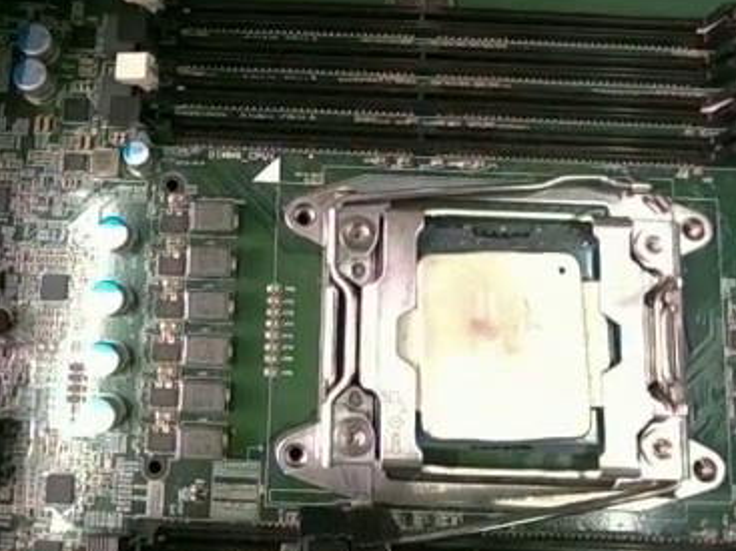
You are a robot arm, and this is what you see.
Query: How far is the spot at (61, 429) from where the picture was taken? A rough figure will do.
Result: 18 centimeters
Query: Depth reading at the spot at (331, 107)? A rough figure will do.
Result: 19 centimeters
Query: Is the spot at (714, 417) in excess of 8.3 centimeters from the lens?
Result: Yes
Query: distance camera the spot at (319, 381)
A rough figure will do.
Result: 19 centimeters
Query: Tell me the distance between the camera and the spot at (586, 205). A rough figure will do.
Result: 20 centimeters
